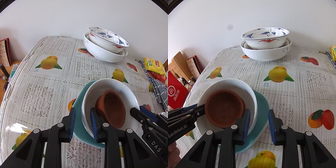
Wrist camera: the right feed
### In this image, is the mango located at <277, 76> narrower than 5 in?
yep

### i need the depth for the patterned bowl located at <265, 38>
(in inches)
The patterned bowl located at <265, 38> sits 7.9 in from the camera.

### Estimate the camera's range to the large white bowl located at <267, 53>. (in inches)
From the look of it, the large white bowl located at <267, 53> is 9.0 in from the camera.

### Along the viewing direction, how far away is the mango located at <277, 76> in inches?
The camera sees the mango located at <277, 76> at a depth of 9.3 in.

